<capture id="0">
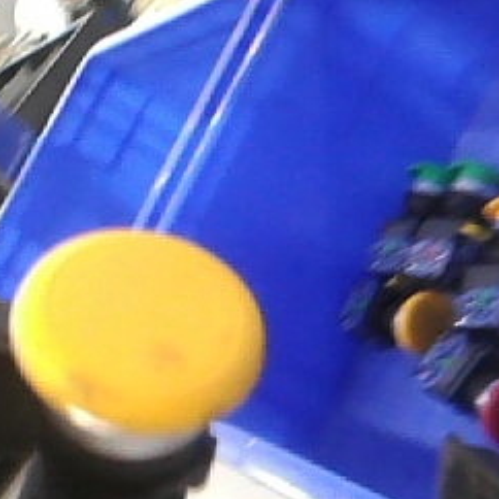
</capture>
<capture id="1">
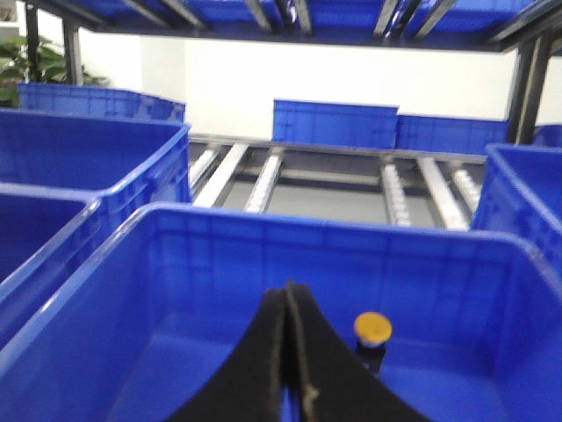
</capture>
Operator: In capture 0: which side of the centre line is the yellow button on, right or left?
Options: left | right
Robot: left
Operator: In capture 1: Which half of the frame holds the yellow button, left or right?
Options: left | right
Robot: right
